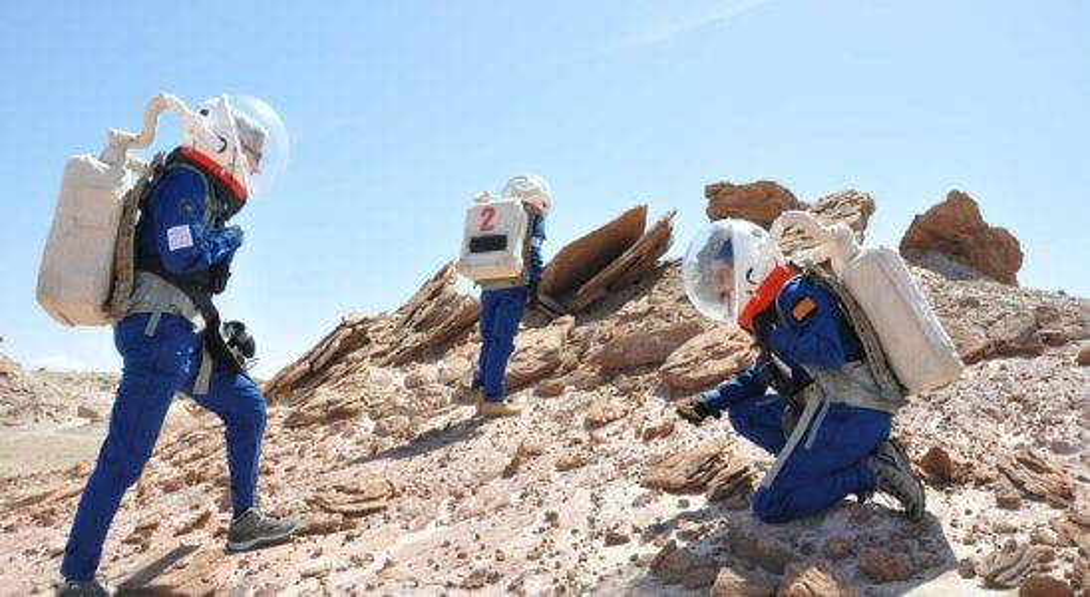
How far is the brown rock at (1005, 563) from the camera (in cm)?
365.4
